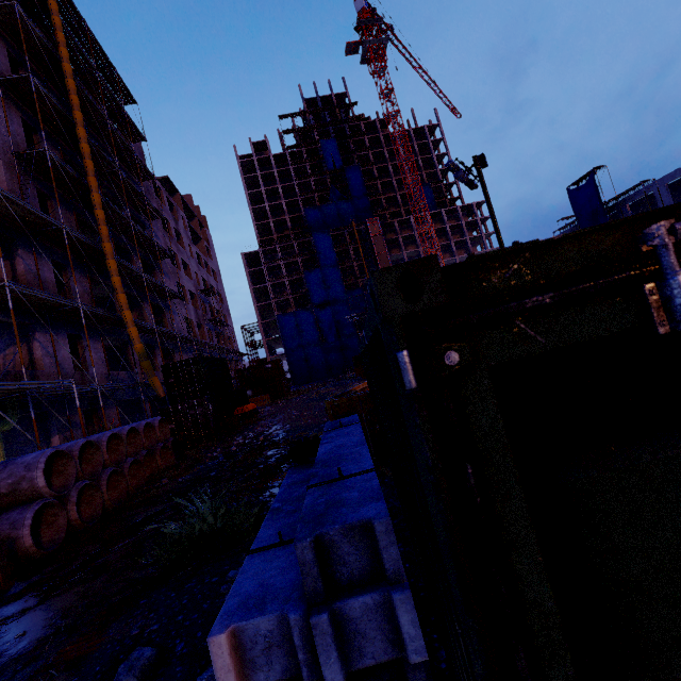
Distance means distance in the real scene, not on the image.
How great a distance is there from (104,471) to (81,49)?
29890mm

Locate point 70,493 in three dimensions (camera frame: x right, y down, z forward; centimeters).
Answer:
(-686, 388, 866)

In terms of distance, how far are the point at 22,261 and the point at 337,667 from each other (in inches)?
820

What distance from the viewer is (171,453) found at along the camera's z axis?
1573 cm

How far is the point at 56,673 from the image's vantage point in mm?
3555

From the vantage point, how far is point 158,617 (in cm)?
400

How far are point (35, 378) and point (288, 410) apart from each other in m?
14.0

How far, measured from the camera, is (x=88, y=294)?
2020 cm

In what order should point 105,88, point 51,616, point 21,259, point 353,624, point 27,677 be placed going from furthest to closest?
point 105,88 → point 21,259 → point 51,616 → point 27,677 → point 353,624

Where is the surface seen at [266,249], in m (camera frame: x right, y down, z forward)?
(-16.17, -19.89, 74.44)

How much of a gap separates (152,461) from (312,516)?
13.6m

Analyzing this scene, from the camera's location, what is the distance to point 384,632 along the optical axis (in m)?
1.94

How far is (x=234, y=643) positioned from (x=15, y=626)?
222 inches

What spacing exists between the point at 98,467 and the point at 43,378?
806 centimetres

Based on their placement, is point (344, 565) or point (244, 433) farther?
point (244, 433)

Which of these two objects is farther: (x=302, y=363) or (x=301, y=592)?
(x=302, y=363)

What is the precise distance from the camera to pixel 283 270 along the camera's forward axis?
2997 inches

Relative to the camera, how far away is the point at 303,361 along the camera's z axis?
7300 centimetres

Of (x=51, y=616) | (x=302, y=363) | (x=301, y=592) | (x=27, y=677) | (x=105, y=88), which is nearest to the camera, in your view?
(x=301, y=592)

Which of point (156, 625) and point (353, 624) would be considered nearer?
point (353, 624)

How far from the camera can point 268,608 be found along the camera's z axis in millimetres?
2059

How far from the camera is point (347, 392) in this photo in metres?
9.36

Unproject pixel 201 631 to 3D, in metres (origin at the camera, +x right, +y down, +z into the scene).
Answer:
(-1.48, 3.10, 3.63)
